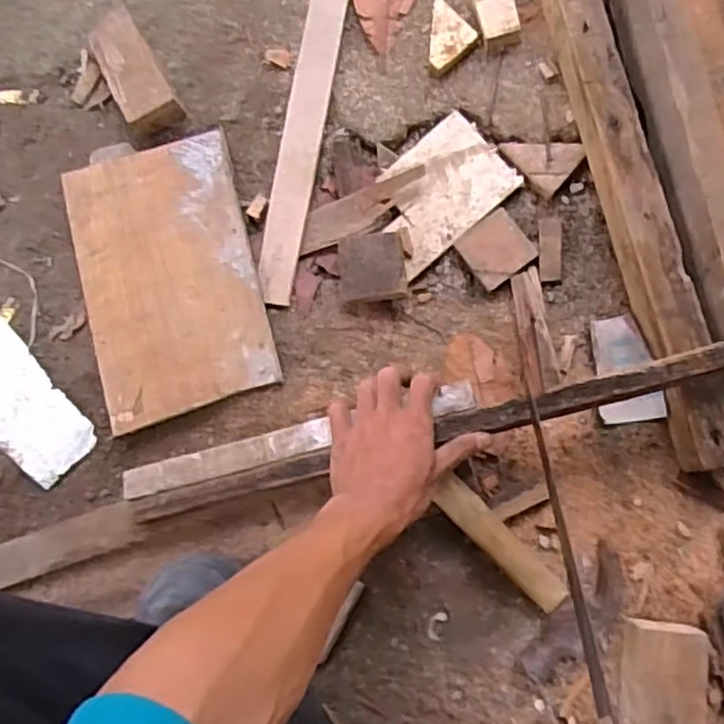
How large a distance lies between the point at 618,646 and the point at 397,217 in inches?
17.65

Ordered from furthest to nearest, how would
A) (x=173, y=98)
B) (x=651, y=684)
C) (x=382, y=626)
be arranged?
(x=173, y=98) > (x=382, y=626) > (x=651, y=684)

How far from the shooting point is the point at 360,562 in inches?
17.83

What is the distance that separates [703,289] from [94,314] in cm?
57.4

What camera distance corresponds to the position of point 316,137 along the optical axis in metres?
0.72

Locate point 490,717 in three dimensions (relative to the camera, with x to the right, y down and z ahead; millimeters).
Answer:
(114, 316, 632)

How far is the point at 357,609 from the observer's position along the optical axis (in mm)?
654

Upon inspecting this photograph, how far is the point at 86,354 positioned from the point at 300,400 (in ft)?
0.73

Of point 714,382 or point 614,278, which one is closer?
point 714,382

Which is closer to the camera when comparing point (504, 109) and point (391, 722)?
point (391, 722)

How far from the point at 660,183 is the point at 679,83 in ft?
0.29

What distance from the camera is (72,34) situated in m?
0.78

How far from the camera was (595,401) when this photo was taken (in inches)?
22.23

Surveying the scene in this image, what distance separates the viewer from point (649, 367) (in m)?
0.56

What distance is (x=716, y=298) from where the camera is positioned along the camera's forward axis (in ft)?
1.97

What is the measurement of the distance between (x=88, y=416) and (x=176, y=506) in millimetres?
178

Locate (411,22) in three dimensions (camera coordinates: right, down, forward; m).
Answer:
(0.052, -0.350, 0.731)

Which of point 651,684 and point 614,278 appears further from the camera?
point 614,278

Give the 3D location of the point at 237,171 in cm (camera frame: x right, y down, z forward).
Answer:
(-12.6, -19.3, 73.5)

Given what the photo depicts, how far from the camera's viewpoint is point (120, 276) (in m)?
0.72

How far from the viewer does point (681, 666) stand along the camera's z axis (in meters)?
0.57

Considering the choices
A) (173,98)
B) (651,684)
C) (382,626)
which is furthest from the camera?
(173,98)

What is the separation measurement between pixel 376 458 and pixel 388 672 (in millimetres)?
229
